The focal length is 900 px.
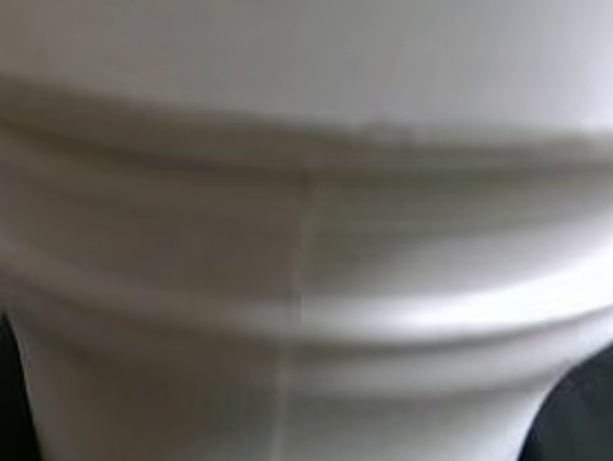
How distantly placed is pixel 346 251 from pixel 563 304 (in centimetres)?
1.4

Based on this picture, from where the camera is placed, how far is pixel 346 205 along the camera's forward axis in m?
0.06

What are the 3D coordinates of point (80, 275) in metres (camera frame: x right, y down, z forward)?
(-0.014, 0.003, 0.054)

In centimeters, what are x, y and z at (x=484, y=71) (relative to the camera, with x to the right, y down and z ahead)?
(1.0, -0.9, 5.5)

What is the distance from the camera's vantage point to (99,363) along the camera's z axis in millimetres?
55

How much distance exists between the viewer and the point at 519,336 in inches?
2.26

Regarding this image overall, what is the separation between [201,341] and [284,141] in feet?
0.04

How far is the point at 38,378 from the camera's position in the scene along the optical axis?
0.06 meters

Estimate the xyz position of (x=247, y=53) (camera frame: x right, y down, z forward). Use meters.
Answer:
(-0.003, -0.010, 0.052)

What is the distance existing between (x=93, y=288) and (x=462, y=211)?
23mm

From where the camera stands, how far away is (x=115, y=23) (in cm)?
5.1

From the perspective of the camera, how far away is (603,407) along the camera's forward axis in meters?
0.07

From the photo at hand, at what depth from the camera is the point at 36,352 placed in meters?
0.06

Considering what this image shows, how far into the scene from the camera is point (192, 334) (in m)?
0.05

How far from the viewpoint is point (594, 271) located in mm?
60

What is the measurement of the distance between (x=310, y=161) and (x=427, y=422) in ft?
0.06

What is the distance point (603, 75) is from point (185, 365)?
0.100ft
